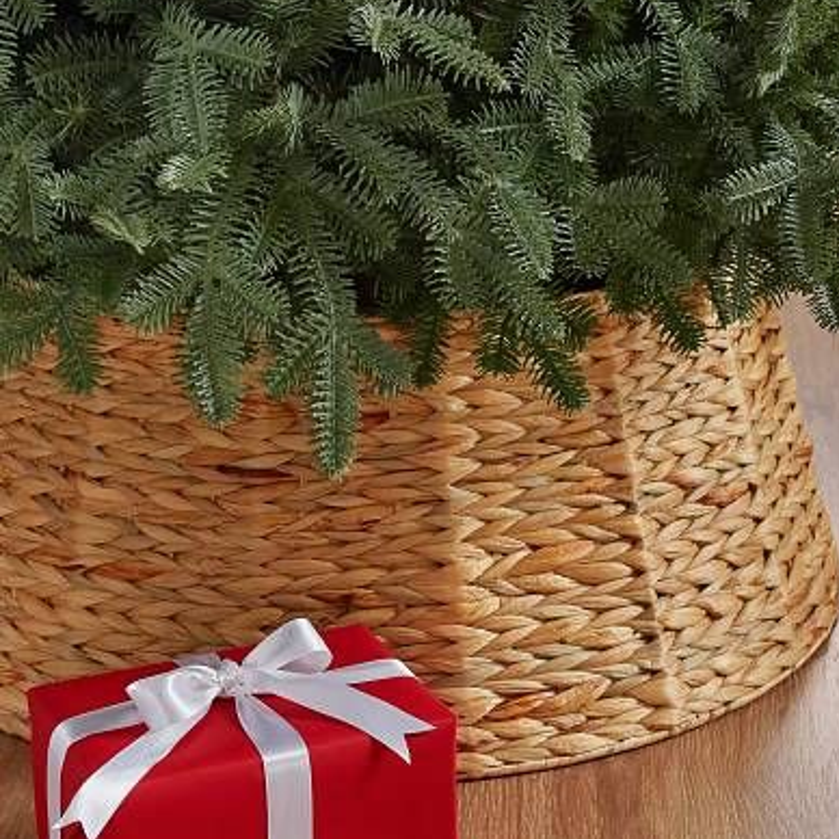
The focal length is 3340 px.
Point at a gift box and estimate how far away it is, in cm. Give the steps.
Location: (245, 794)
Endpoints: (42, 824), (453, 768)
Apparent span = sqrt((453 - 42)^2 + (824 - 768)^2) = 415 px
Real span ≈ 23.0 cm
Depth = focal length * real span / apparent span = 3340 * 23.0 / 415 = 185.1 cm
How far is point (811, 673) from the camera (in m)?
2.179
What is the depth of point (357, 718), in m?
1.856
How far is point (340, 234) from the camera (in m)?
1.852
